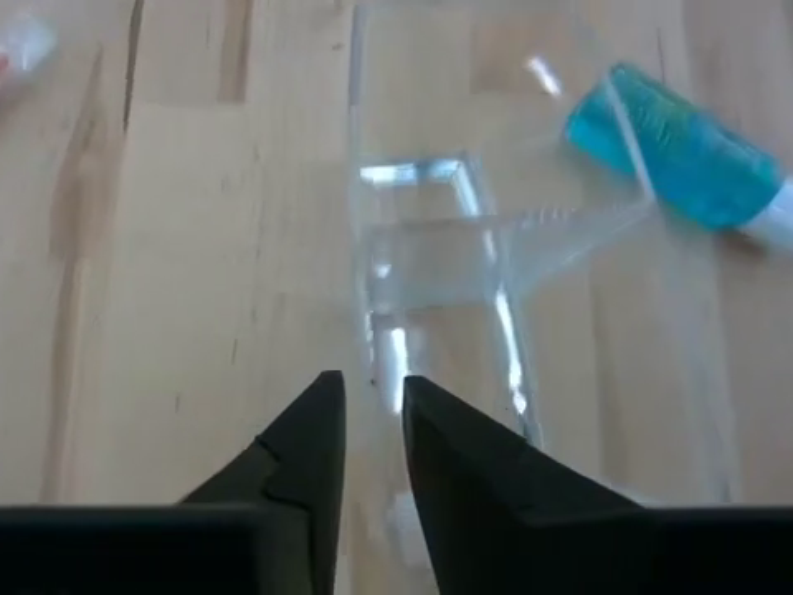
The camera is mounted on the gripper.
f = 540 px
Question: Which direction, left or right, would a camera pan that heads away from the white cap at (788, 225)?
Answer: left

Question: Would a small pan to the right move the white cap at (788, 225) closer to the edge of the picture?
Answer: no

